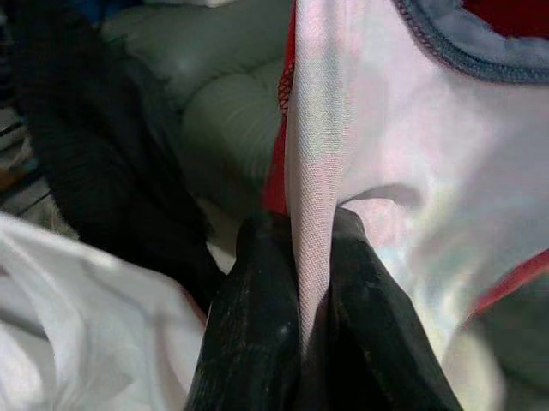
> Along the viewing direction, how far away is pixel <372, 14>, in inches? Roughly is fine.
roughly 3 in
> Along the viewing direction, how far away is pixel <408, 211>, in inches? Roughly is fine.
roughly 5 in
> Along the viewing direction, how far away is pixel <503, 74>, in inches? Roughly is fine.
roughly 4 in
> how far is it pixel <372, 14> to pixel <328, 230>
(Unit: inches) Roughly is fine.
roughly 2 in
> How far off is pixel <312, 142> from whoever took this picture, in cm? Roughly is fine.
roughly 6 cm
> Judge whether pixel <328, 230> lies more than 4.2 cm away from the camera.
yes
